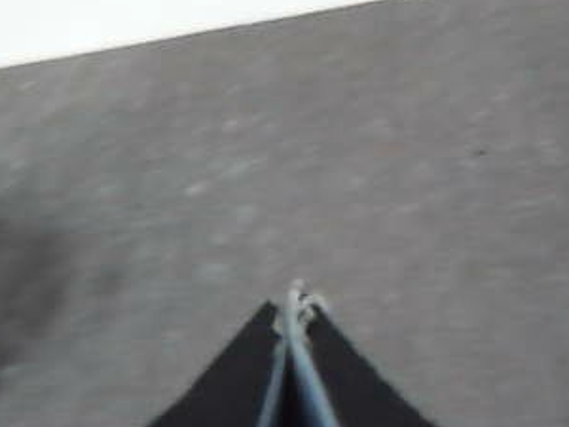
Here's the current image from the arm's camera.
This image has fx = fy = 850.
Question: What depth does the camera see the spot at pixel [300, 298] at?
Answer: 0.438m

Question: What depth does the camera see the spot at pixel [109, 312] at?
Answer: 0.476m

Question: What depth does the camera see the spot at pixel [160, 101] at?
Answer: 0.683m

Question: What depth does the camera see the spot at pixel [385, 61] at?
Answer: 0.657m

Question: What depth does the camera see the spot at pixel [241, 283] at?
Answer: 0.472m

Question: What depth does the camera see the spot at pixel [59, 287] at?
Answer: 0.506m

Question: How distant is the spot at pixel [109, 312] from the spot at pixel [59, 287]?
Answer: 0.047m

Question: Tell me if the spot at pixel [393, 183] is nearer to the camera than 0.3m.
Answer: no

